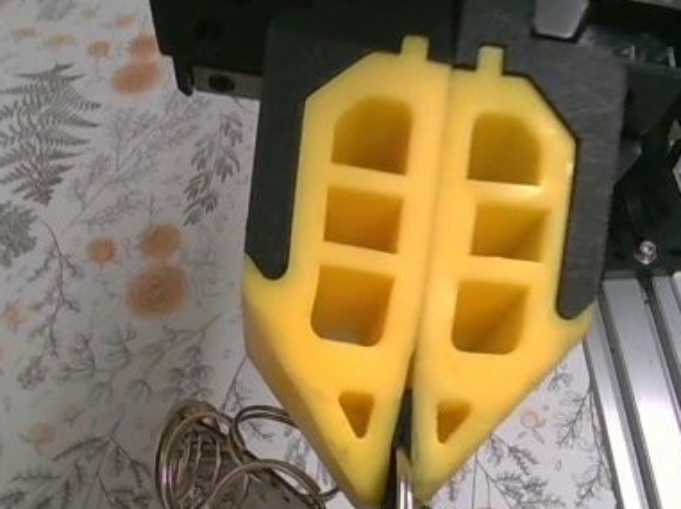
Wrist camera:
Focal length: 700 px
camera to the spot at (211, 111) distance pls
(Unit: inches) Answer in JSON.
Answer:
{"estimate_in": 21.3}
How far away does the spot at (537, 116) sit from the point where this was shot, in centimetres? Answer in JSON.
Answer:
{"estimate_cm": 9.9}
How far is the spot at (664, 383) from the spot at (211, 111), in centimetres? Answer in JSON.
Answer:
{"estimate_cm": 36.9}
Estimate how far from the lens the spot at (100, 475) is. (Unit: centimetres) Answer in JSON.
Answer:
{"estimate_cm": 37.1}
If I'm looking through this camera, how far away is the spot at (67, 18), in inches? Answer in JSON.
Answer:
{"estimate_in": 24.9}
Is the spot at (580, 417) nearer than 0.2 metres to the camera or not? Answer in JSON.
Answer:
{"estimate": false}
